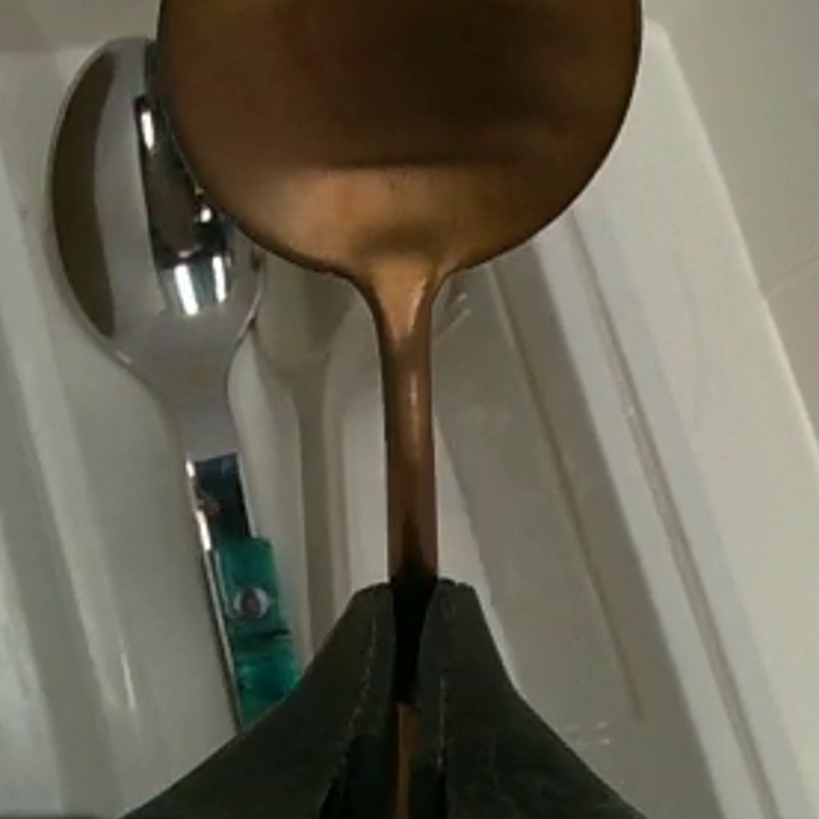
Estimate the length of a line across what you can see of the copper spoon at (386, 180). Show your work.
Real span ~ 4.5 cm
Edge pixels: (152, 83), (529, 239)
Apparent span = sqrt((529 - 152)**2 + (239 - 83)**2) = 408 px
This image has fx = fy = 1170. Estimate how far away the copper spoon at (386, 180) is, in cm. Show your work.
Distance from the camera = focal length * real span / apparent span = 1170 * 4.5 / 408 = 12.9 cm
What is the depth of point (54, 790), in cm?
20.8
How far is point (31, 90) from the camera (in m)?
0.239
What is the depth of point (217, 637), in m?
0.224
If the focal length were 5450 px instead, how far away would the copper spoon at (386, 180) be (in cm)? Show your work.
Distance from the camera = focal length * real span / apparent span = 5450 * 4.5 / 408 = 60.1 cm
